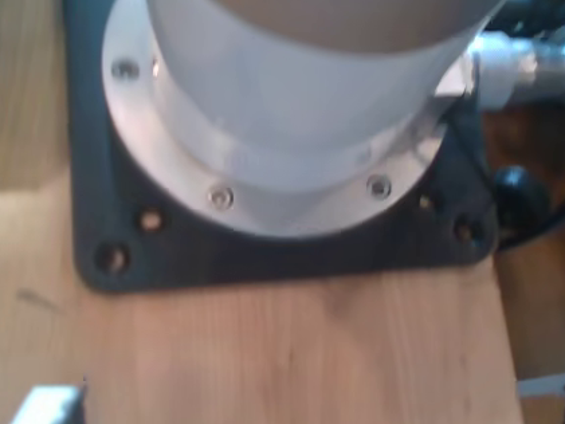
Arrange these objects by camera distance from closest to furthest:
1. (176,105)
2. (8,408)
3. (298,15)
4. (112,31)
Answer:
(298,15)
(176,105)
(8,408)
(112,31)

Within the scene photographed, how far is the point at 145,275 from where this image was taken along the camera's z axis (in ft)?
0.883

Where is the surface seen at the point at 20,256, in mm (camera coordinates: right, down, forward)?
(-83, 14, 270)

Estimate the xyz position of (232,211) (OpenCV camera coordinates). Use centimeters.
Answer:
(-1.6, 0.0, 26.3)

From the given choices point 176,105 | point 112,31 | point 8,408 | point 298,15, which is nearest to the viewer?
point 298,15

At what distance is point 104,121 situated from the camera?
28.0 cm

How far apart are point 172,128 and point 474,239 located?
0.115 m

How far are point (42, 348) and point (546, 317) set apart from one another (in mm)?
1023

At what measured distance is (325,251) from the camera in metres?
0.264

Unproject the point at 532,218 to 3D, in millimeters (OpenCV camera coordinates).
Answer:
(92, 2, 296)

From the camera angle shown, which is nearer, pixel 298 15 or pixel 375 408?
pixel 298 15

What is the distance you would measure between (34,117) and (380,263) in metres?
0.127

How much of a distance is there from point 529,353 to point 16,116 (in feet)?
3.286

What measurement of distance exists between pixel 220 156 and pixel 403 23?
99 mm

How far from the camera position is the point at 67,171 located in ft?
0.918

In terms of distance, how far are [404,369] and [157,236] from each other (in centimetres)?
9.4

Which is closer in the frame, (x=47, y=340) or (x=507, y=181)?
(x=47, y=340)

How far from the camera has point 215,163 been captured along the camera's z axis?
0.793 ft

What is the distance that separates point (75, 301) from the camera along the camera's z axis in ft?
0.882

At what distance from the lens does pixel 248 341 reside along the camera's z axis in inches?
10.74

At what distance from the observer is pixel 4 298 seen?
10.48 inches

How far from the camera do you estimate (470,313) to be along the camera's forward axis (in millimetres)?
286
